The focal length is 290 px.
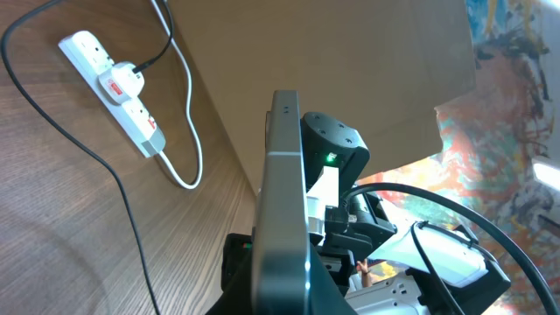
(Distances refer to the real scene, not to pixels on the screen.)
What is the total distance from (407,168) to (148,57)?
2.417 metres

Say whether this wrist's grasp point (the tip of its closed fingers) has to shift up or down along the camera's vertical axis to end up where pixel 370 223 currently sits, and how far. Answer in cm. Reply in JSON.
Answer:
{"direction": "down", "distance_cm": 3.2}

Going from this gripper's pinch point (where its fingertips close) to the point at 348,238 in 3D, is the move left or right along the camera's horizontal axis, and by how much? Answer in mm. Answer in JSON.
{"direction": "right", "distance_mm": 66}

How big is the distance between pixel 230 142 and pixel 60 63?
0.577 m

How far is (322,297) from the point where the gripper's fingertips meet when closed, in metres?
0.031

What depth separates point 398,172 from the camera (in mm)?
2553

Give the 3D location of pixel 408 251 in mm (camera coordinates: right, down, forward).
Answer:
(151, 110, 333)

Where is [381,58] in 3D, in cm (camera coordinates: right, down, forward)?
(29.8, -29.5, 83.2)

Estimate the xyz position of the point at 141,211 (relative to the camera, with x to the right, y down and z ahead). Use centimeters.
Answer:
(-20.9, 8.0, 42.4)

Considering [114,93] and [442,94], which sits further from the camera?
[442,94]

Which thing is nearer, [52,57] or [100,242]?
[100,242]

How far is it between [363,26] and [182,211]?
0.688 m

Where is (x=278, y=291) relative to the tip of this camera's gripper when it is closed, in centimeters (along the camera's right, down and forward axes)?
(0.1, -0.7, -3.8)

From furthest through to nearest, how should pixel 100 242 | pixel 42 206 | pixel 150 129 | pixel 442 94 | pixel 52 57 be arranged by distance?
pixel 442 94 → pixel 150 129 → pixel 52 57 → pixel 100 242 → pixel 42 206

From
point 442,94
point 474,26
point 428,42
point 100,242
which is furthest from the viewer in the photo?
point 474,26

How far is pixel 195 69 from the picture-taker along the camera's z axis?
0.841 meters

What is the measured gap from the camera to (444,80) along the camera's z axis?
85.9 centimetres

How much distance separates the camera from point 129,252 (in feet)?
1.234

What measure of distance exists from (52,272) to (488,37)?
2.828m

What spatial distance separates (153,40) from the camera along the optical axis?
648 mm

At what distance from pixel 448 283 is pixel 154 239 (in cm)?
42.5

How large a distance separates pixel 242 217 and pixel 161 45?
49.4 centimetres

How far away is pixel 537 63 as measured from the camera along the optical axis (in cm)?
220.2

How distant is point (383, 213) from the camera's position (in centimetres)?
31.5

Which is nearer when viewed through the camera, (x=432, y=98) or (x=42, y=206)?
(x=42, y=206)

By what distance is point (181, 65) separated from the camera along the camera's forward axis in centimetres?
75.3

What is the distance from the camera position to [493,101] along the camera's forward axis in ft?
7.563
